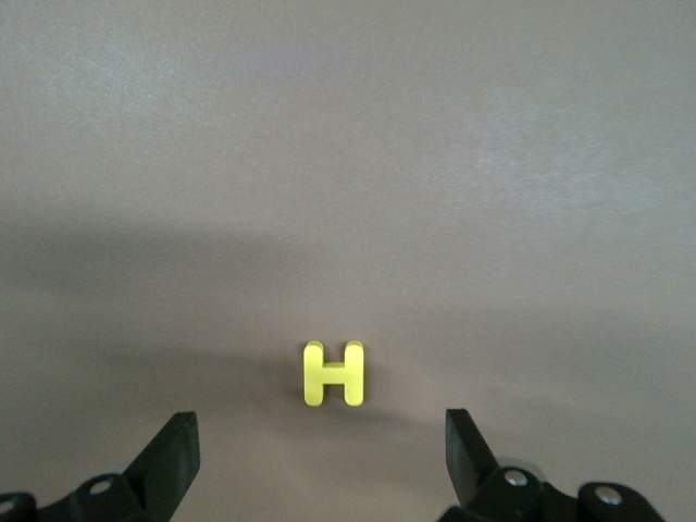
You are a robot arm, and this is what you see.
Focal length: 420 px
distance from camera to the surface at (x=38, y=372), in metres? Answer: 0.213
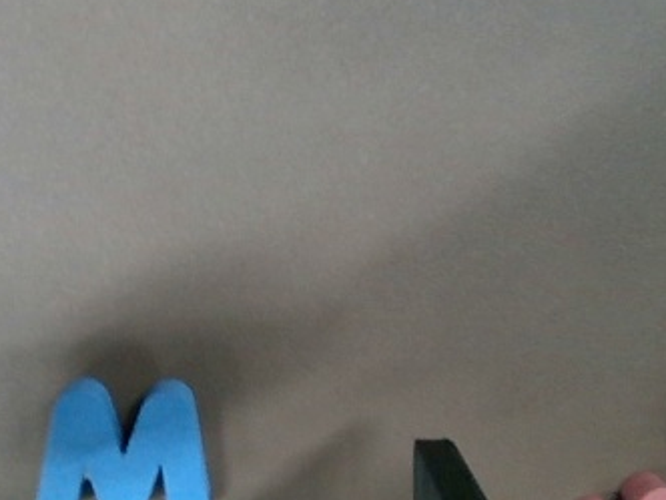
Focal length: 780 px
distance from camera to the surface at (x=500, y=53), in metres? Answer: 0.172
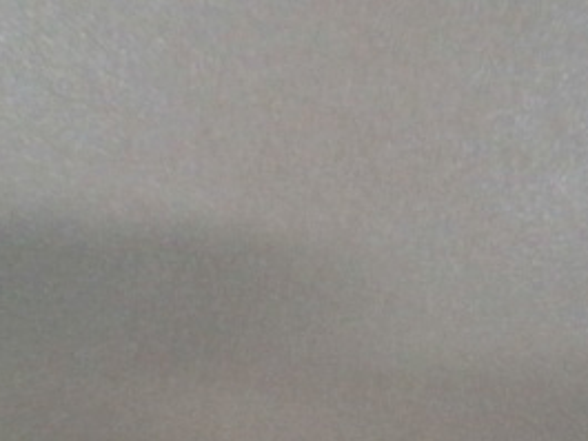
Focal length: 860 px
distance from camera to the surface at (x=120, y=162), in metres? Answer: 0.154
